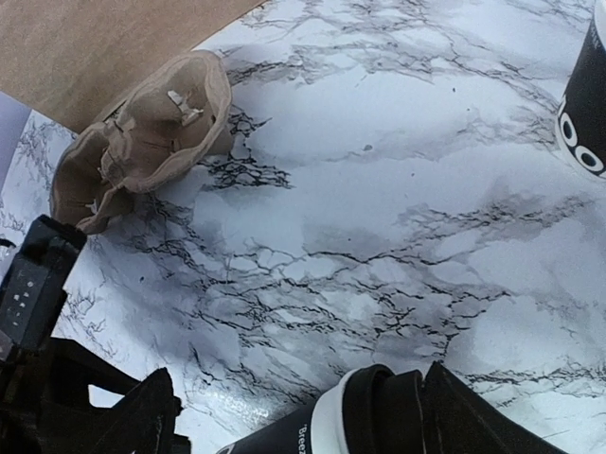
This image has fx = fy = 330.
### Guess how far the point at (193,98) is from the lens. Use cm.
Depth: 24.6 centimeters.

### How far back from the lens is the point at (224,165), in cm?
Around 23.7 centimeters.

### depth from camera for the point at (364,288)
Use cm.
About 18.5 centimeters from the camera.

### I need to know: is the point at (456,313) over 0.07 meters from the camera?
yes

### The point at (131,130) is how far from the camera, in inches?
The depth is 9.2 inches.

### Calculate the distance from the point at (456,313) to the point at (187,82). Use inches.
About 9.8 inches.

